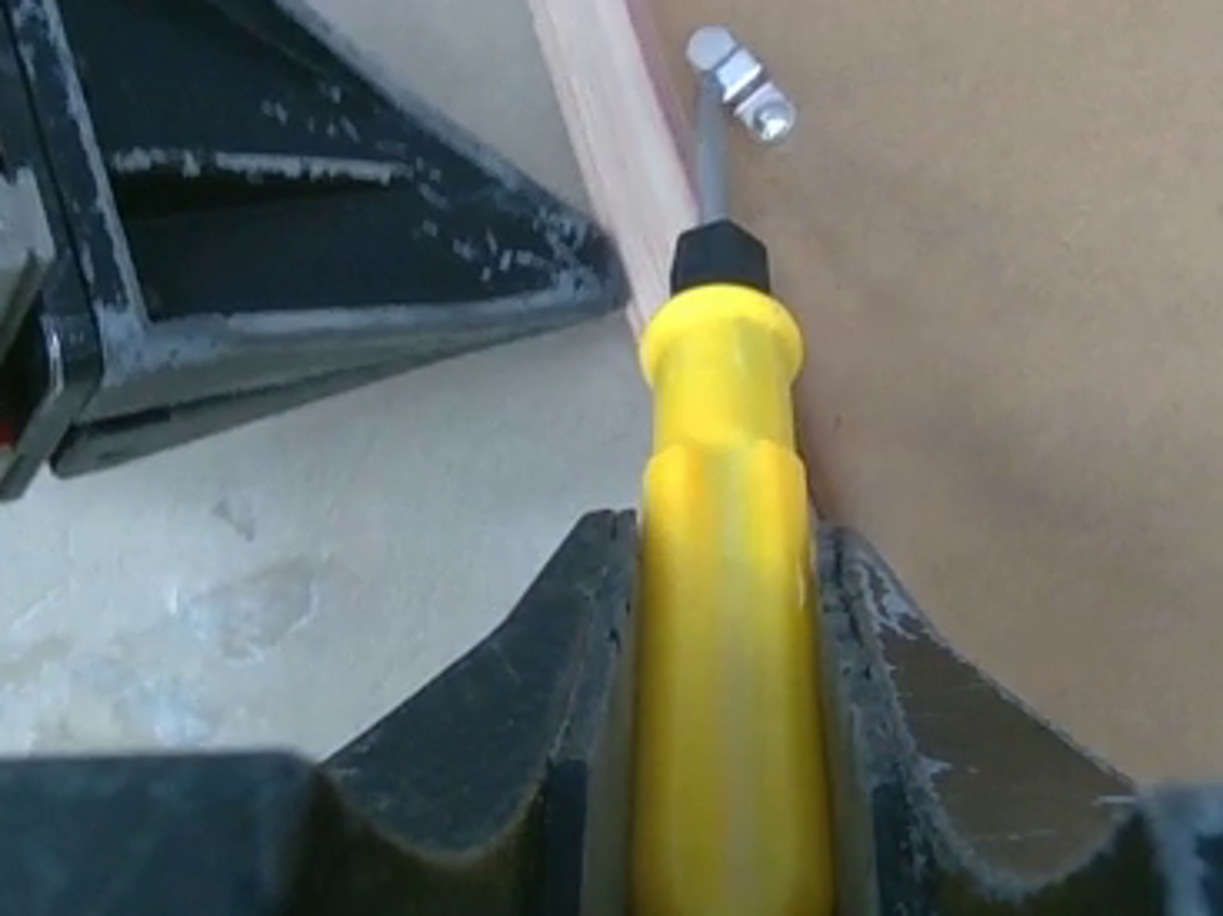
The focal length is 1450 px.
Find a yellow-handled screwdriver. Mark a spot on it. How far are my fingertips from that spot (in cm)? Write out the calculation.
Where the fingertips would meet: pixel (738, 567), depth ≈ 14.8 cm
Yellow-handled screwdriver: pixel (734, 871), depth ≈ 10.7 cm
Forward = object depth - fingertip depth = 10.7 - 14.8 = -4.1 cm
Right of the fingertips ≈ 0.0 cm
Down from the fingertips ≈ 1.6 cm
Total distance = √(forward² + right² + down²) = √((-4.1)² + 0.0² + 1.6²) = 4.4 cm
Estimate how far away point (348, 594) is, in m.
0.239
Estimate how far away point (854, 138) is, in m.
0.234
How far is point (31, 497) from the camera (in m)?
0.259
